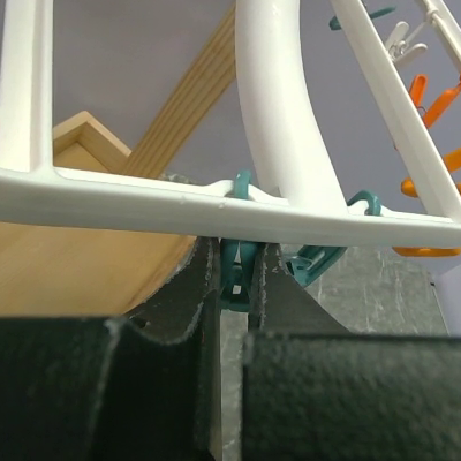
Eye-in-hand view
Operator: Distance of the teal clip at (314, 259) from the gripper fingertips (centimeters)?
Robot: 2.6 centimeters.
